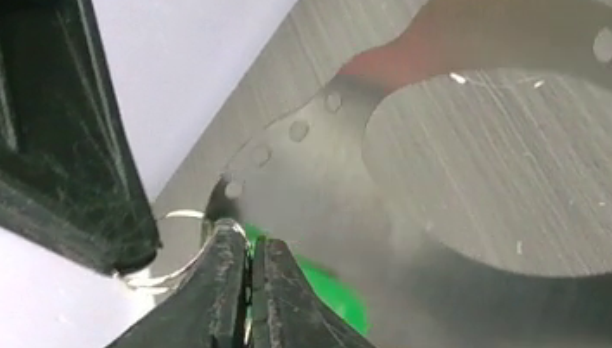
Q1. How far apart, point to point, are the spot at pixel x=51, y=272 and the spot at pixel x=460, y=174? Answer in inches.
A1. 25 inches.

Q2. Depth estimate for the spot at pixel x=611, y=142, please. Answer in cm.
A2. 52 centimetres.

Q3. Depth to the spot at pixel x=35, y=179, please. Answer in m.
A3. 0.15 metres.

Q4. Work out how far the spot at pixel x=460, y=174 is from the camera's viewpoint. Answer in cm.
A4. 62 centimetres.

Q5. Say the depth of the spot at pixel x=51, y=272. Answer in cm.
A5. 100 centimetres.

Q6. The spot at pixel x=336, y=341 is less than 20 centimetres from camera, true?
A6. Yes.

